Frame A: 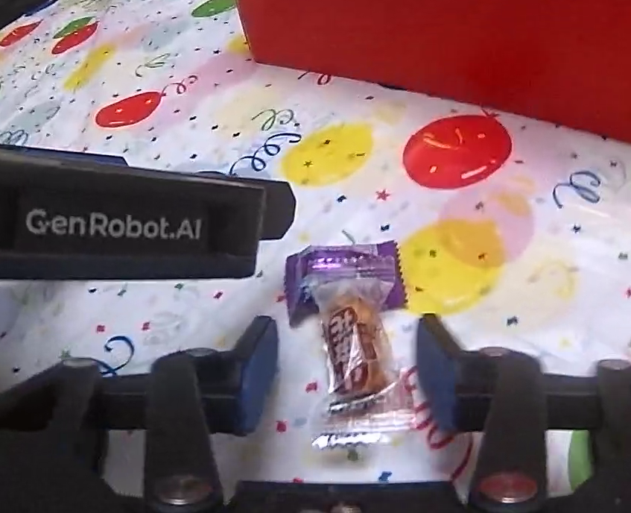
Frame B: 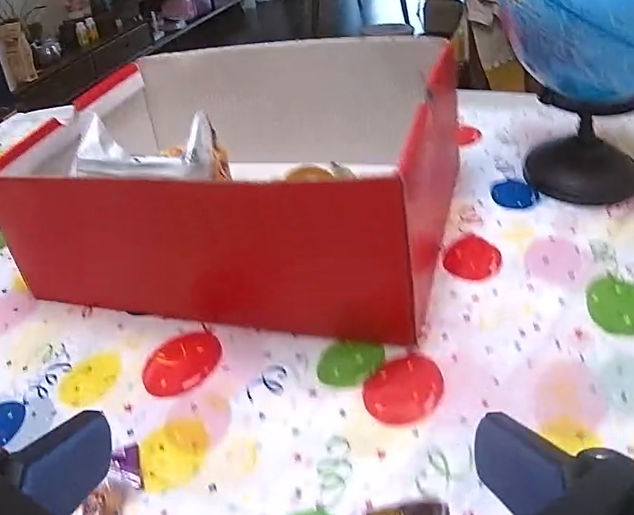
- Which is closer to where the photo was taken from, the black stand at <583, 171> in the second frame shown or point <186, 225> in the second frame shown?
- Point <186, 225> in the second frame shown
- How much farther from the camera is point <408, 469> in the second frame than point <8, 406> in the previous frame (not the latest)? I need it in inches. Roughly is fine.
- 7 inches
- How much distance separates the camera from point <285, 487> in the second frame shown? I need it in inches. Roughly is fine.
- Approx. 10 inches
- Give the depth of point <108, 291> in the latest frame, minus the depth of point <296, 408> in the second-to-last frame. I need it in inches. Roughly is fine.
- 8 inches
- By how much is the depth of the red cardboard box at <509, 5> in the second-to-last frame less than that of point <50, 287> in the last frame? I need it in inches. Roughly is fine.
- 8 inches
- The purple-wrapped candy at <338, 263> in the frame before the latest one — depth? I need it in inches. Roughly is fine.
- Approx. 7 inches
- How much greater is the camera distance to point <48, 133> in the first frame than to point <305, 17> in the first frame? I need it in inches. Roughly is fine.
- Approx. 2 inches
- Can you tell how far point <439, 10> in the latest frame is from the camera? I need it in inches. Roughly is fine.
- Approx. 130 inches
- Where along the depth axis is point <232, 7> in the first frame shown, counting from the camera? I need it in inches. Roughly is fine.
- Approx. 16 inches
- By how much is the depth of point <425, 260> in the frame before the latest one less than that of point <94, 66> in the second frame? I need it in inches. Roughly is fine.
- 110 inches
